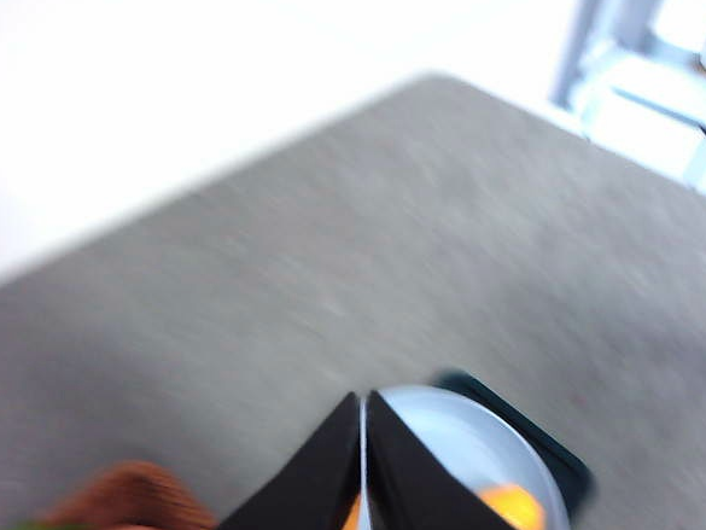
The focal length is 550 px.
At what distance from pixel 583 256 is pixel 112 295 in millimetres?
571

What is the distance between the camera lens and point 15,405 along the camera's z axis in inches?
19.99

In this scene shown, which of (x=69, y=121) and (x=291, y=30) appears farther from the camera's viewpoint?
(x=291, y=30)

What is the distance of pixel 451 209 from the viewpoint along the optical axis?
2.481 feet

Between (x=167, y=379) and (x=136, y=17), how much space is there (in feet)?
1.250

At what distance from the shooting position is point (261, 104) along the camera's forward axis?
2.566 feet

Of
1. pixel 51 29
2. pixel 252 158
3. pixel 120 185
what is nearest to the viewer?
pixel 51 29

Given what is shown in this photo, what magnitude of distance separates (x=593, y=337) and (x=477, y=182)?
0.294 metres

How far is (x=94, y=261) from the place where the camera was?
0.644 metres

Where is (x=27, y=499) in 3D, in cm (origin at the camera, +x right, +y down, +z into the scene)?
(-26.4, 19.0, 44.7)

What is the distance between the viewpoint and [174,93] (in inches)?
26.36

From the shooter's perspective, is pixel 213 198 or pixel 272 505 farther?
pixel 213 198

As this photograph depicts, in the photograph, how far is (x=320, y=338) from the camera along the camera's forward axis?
58.4cm

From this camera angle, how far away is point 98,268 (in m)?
0.636

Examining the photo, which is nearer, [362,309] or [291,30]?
[362,309]

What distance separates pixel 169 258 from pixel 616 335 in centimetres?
52.2

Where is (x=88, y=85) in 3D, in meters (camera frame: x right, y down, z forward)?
(-0.278, -0.189, 0.589)

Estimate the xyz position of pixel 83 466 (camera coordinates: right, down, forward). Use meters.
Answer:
(-0.228, 0.171, 0.470)

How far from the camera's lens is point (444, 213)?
74.9cm

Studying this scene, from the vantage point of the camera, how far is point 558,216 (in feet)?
2.496

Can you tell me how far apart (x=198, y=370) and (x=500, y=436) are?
0.296m

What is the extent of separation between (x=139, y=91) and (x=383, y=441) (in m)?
0.636

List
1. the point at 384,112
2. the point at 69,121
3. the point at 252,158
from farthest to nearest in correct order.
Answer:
the point at 384,112 > the point at 252,158 > the point at 69,121
